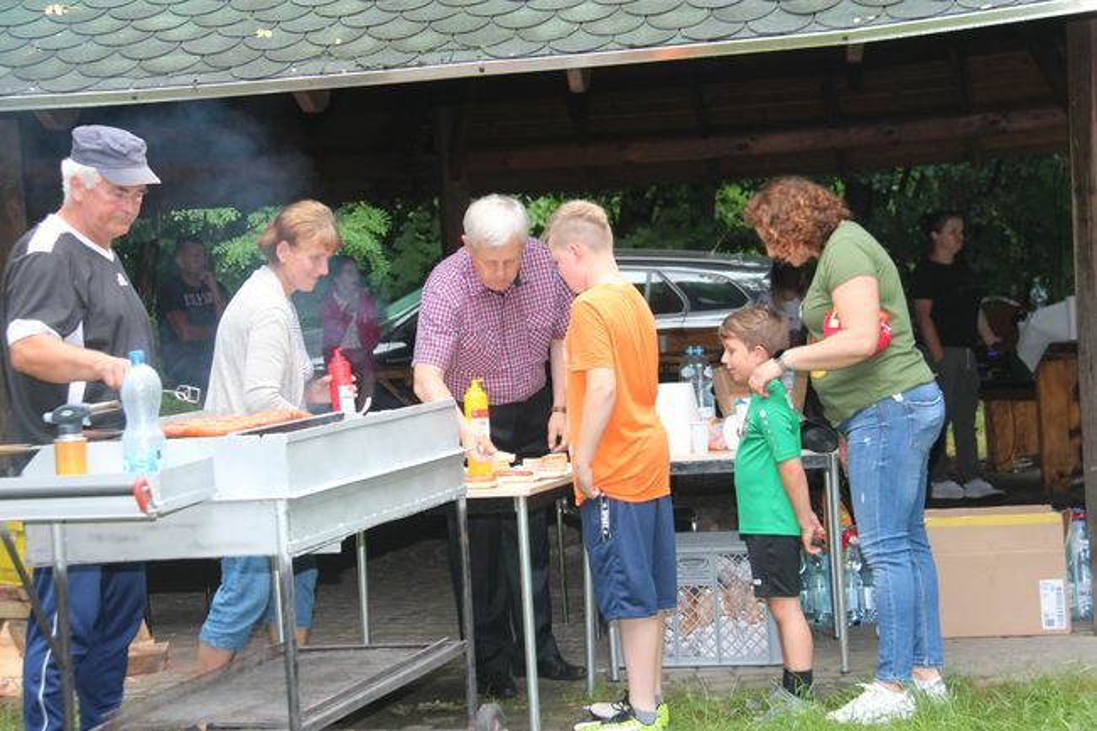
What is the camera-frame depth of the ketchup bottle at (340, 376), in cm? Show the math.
Edge pixels: (335, 348), (342, 409)
Real size across the line of sight ≈ 21.1 cm
Apparent size = √((342 - 335)² + (409 - 348)²) = 61 px
Focal length ≈ 1560 px
Distance from the camera = focal length · real size / apparent size = 1560 · 21.1 / 61 = 539.6 cm
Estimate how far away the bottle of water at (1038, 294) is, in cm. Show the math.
Edge pixels: (1038, 276), (1039, 308)
Real size across the line of sight ≈ 34.5 cm
Apparent size = √((1039 - 1038)² + (308 - 276)²) = 32 px
Distance from the camera = focal length · real size / apparent size = 1560 · 34.5 / 32 = 1681.9 cm
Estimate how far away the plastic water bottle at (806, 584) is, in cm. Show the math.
Edge pixels: (805, 553), (811, 624)
Real size across the line of sight ≈ 30.3 cm
Apparent size = √((811 - 805)² + (624 - 553)²) = 71 px
Distance from the camera = focal length · real size / apparent size = 1560 · 30.3 / 71 = 665.7 cm
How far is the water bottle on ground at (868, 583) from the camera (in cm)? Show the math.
Edge pixels: (859, 543), (865, 622)
Real size across the line of sight ≈ 33.3 cm
Apparent size = √((865 - 859)² + (622 - 543)²) = 79 px
Distance from the camera = focal length · real size / apparent size = 1560 · 33.3 / 79 = 657.6 cm
